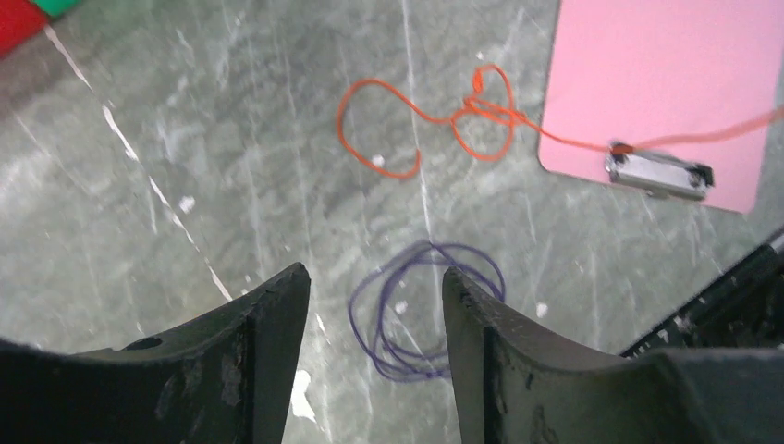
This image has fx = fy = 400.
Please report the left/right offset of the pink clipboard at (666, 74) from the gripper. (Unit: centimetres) 21.3 right
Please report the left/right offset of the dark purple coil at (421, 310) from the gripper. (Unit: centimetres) 2.6 right
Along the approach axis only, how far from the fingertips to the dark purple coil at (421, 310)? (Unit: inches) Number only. 1.7
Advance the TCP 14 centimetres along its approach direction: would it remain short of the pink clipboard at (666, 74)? yep
